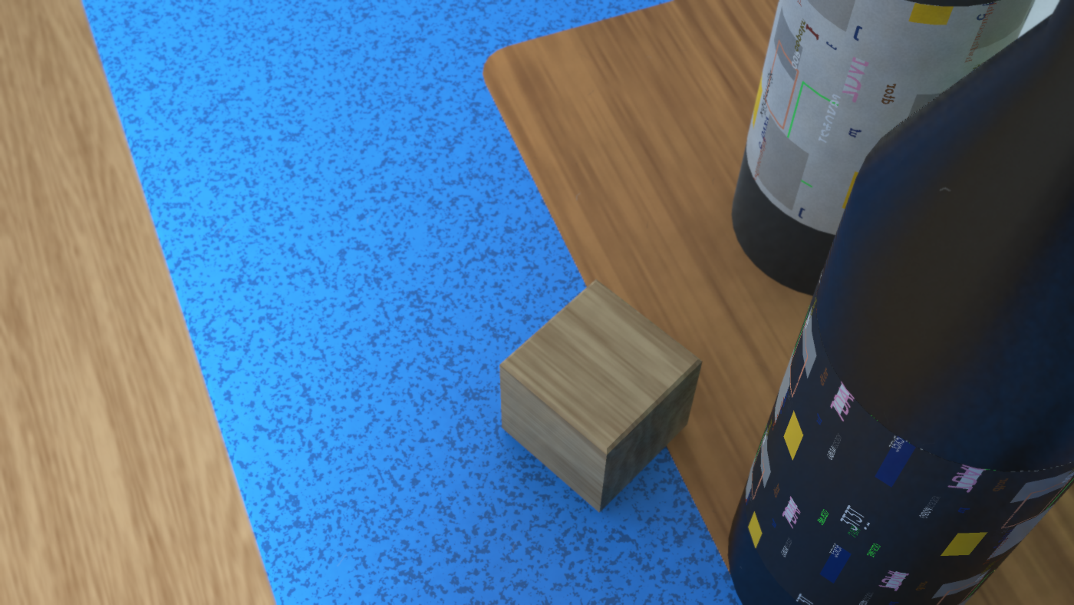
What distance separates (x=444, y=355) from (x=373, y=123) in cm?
12.1

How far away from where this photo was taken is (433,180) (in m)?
0.497

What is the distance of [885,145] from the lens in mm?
255

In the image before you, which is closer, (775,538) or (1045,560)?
(775,538)

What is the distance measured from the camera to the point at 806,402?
0.297 m

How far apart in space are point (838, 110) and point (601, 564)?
0.169m

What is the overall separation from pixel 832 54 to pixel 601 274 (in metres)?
0.137

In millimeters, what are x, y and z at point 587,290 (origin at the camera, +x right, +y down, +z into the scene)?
(17, -4, 410)

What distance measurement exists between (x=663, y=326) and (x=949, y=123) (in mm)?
234

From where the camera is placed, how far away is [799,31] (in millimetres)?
379

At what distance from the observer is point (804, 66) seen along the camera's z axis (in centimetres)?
38.5

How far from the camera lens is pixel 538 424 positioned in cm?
40.4

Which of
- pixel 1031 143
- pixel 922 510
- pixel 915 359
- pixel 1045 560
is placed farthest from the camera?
pixel 1045 560

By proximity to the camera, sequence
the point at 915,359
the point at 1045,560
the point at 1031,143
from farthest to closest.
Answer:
the point at 1045,560 > the point at 915,359 > the point at 1031,143

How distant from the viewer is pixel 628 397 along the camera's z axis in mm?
387

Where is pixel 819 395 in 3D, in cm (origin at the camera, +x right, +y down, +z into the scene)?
(6.7, 2.2, 28.7)

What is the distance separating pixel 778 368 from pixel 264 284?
20.0 cm

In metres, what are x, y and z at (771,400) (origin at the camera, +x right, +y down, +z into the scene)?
(0.086, 0.036, 0.441)

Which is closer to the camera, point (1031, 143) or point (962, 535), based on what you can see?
point (1031, 143)

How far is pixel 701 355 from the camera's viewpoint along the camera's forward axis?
45.2cm

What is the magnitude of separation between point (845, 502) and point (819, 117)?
145 mm

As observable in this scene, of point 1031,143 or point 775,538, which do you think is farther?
point 775,538

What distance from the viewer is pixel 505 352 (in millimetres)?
452
